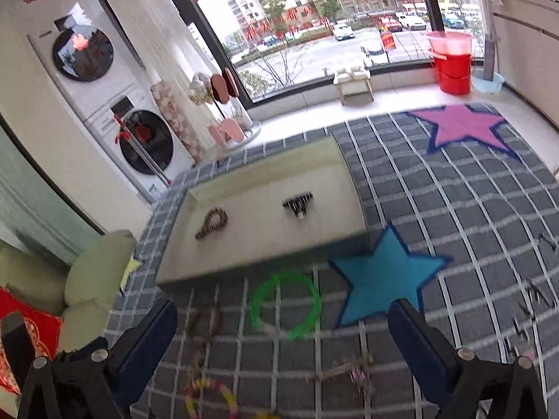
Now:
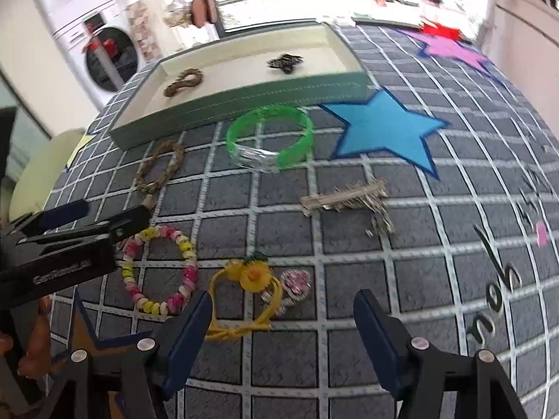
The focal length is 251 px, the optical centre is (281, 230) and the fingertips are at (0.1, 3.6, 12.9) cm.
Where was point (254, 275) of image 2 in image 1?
out of view
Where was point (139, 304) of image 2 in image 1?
out of view
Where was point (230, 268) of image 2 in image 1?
[259, 418]
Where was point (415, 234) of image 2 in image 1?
[393, 394]
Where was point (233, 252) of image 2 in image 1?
[261, 403]
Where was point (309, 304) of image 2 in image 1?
out of view
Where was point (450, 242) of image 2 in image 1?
[422, 397]
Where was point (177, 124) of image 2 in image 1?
[211, 279]
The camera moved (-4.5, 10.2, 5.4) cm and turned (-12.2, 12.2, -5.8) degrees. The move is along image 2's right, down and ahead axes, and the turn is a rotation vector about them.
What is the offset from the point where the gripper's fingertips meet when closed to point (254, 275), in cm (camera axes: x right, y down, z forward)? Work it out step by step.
Same point in image 1: out of view, so can't triangulate
Depth: about 13.8 cm
Right of the camera = (x - centre x) * depth / focal length = (254 - 281) * 13.8 / 251 = -1.5 cm
Down from the camera = (y - centre y) * depth / focal length = (275 - 230) * 13.8 / 251 = 2.5 cm
Offset = (right, down, depth) - fingertips = (-1.5, 2.5, 13.8) - (0.1, 3.6, 12.9) = (-1.6, -1.1, 0.9) cm
If I closed now, would that point be between the fingertips? maybe
